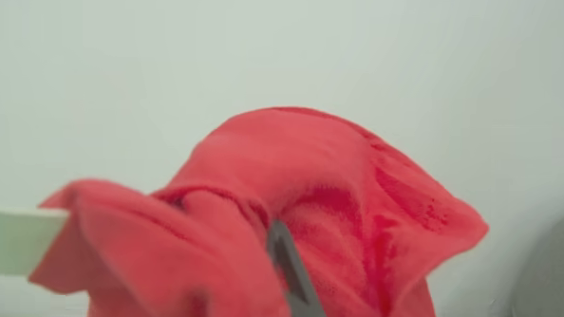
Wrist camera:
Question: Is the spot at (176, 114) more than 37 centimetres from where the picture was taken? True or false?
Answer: True

